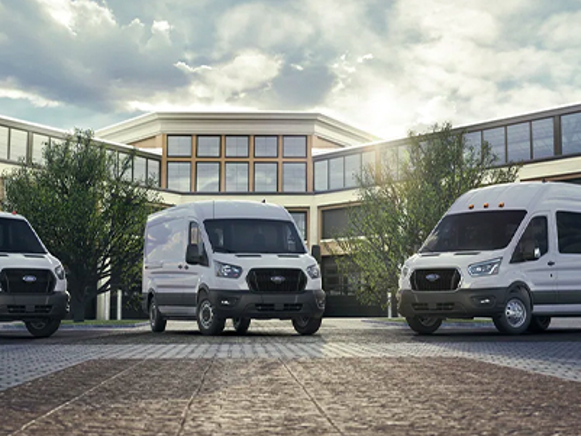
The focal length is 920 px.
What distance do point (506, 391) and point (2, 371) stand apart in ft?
18.3

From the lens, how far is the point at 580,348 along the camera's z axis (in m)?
14.5

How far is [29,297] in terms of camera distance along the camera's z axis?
1669 centimetres

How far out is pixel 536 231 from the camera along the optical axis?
701 inches

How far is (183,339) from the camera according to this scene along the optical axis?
55.8ft

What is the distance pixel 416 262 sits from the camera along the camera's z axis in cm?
1754

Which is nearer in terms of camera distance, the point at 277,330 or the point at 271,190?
the point at 277,330

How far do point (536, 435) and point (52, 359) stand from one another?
775 centimetres

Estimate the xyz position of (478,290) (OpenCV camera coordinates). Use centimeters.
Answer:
(337, 130, 1682)

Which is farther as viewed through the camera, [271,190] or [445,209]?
[271,190]

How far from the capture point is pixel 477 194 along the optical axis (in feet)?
61.8

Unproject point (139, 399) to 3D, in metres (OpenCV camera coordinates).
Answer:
(-1.28, 1.54, 7.78)

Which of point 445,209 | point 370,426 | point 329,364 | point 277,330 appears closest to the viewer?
point 370,426

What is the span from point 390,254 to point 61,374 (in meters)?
19.7

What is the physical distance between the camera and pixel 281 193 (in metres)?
55.6

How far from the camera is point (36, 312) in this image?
55.2ft

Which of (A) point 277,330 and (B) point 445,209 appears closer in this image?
(A) point 277,330

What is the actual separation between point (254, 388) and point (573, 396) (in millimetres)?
2806

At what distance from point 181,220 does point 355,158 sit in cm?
3554

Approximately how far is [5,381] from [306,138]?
50.8 metres

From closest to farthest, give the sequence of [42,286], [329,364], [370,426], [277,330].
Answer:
[370,426] < [329,364] < [42,286] < [277,330]

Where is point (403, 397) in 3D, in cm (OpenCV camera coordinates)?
(96, 153, 794)

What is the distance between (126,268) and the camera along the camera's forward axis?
97.1ft
